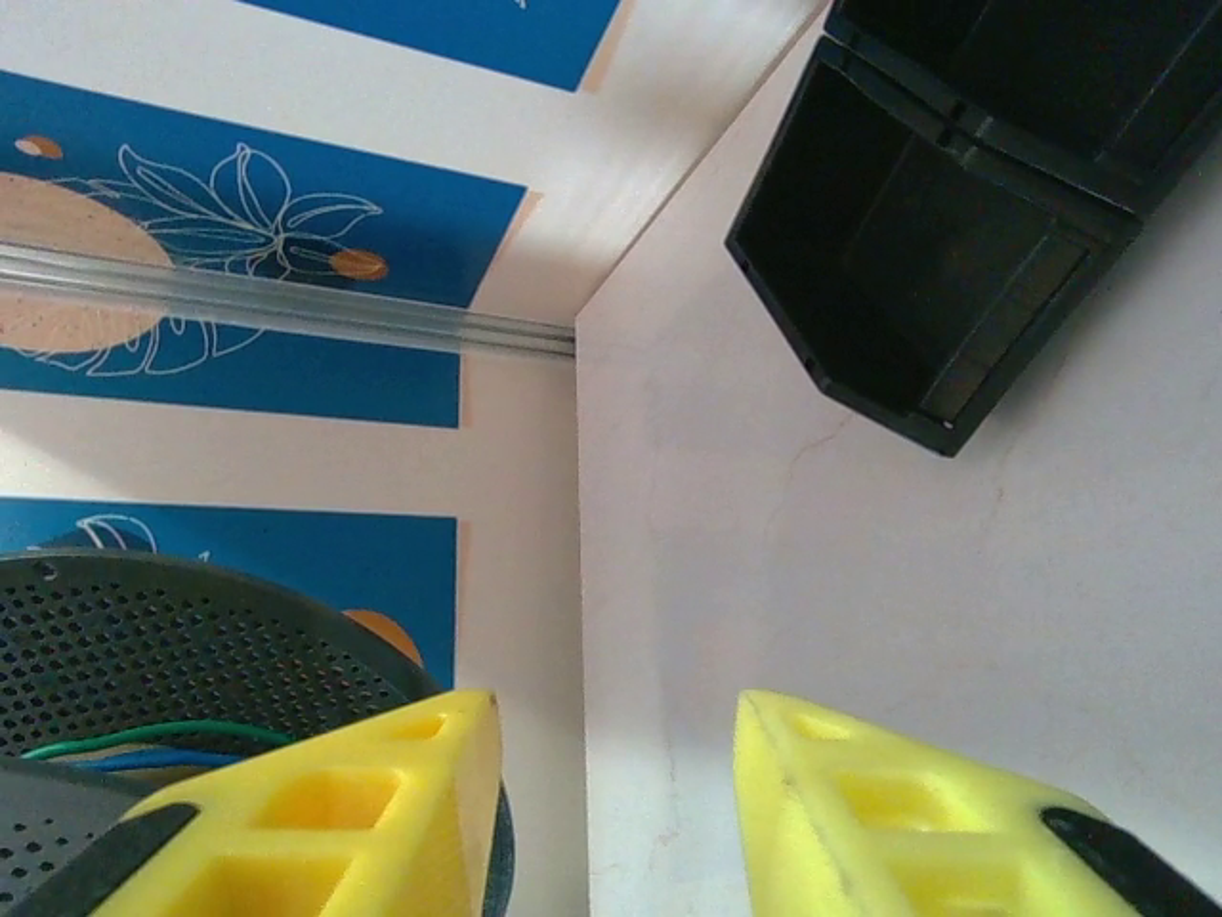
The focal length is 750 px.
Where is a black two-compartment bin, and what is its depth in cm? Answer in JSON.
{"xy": [913, 258], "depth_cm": 40.6}
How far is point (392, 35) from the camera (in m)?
0.525
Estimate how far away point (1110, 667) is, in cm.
29.4
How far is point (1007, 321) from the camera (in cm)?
30.8
